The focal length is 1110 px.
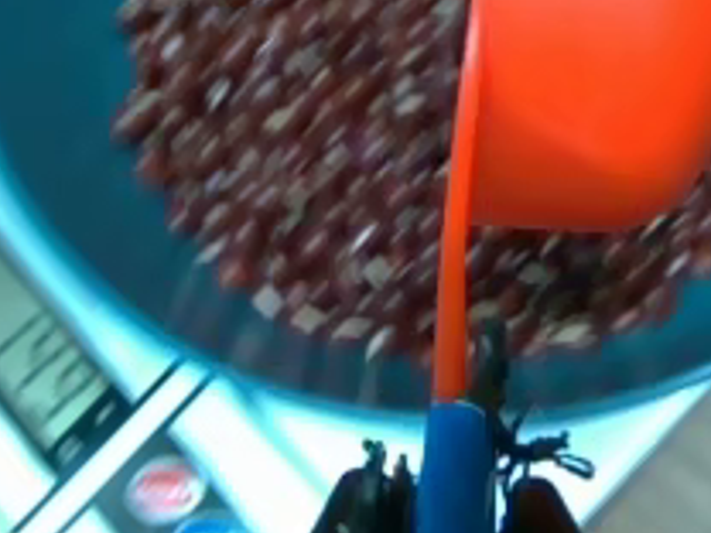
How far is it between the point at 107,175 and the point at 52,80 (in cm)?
1.9

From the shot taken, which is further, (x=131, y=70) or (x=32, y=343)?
(x=32, y=343)

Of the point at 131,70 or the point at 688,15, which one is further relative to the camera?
the point at 131,70

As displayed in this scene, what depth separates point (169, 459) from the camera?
24.0cm

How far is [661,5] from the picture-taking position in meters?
0.11

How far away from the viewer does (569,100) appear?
4.33 inches

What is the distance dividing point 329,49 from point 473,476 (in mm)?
144

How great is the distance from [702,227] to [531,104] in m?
0.10

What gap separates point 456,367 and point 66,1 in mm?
138

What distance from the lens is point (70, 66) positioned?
197 millimetres

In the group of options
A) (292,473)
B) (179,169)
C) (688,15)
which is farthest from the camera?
(292,473)

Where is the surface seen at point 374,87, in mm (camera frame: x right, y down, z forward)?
(4, -34, 209)

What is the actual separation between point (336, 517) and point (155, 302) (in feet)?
0.30

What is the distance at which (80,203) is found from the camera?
0.18m

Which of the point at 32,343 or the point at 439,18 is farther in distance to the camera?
the point at 32,343

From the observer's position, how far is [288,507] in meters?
0.23

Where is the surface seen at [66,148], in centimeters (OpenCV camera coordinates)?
(-4.6, -2.0, 18.6)

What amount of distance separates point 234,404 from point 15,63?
8.7 cm

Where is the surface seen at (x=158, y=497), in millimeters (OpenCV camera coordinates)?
(-39, 46, 239)

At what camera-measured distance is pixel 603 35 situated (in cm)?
10.7

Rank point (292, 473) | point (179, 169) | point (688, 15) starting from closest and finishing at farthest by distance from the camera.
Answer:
point (688, 15)
point (179, 169)
point (292, 473)

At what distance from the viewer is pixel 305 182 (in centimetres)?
20.2

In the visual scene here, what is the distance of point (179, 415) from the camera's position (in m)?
0.24
